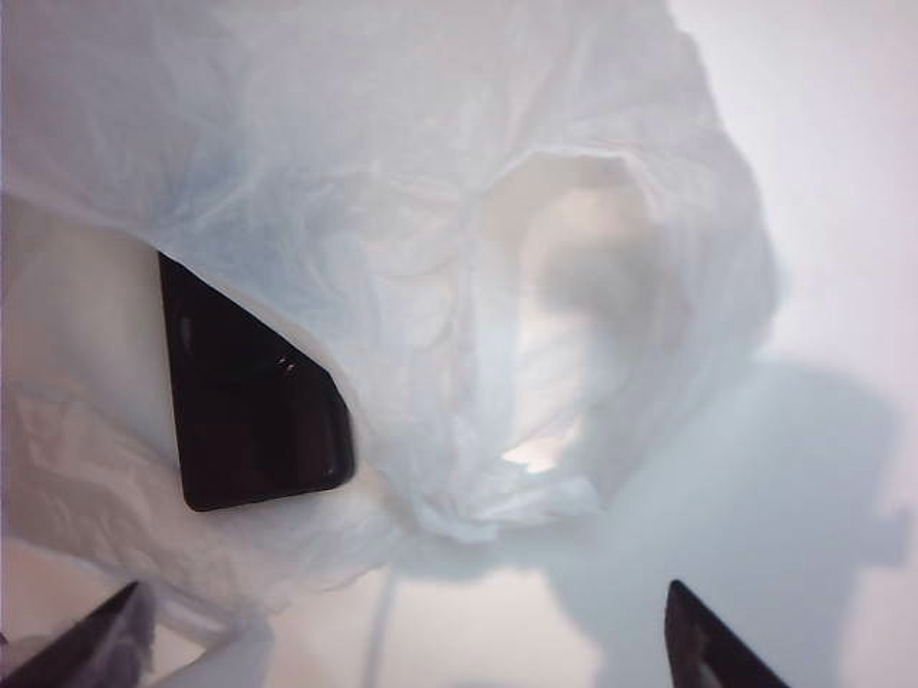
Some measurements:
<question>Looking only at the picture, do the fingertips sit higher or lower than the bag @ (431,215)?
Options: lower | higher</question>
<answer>lower</answer>
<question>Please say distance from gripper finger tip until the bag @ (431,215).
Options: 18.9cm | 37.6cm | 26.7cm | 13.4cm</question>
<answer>18.9cm</answer>
